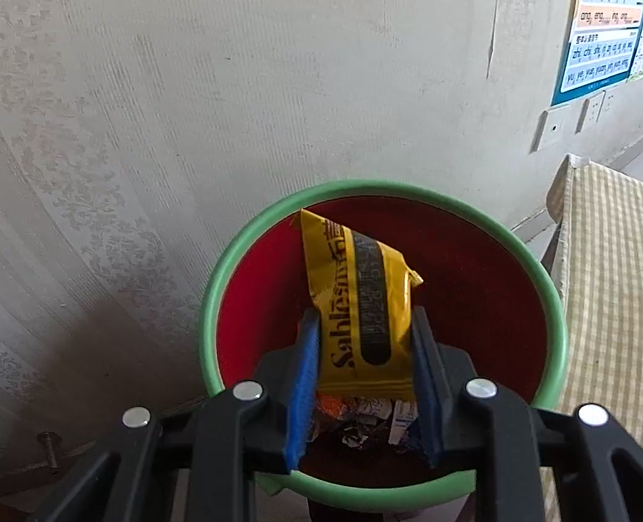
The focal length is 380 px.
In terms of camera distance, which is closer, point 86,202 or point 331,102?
point 86,202

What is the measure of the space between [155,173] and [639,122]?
1.318 m

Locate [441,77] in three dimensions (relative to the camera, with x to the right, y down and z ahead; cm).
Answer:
(13.4, -21.0, 37.7)

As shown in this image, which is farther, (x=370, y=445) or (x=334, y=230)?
(x=370, y=445)

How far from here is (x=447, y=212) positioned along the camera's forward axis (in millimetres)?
288

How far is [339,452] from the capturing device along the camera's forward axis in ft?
1.151

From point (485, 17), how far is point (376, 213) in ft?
0.909

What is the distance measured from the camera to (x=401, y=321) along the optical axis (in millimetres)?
111

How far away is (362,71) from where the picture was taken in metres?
0.329

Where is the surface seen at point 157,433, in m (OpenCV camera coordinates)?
(-0.038, 0.040, 0.073)

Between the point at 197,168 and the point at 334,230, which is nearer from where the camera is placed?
the point at 334,230

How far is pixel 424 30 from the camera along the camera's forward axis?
12.69 inches

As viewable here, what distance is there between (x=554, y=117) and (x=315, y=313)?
0.655m

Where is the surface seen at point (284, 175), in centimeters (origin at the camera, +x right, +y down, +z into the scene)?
(-3.9, -8.7, 37.9)

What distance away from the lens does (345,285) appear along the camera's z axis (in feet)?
0.381

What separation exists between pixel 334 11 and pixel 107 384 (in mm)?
545

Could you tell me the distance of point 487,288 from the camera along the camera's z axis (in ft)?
0.949

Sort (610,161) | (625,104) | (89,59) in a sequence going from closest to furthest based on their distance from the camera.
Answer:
(89,59) < (625,104) < (610,161)

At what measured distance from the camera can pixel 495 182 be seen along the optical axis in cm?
59.4

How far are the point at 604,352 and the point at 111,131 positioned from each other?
1.372 ft

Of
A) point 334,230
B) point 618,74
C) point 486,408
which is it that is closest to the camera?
point 486,408

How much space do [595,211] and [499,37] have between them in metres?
0.250

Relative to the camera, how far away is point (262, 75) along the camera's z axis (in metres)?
0.289
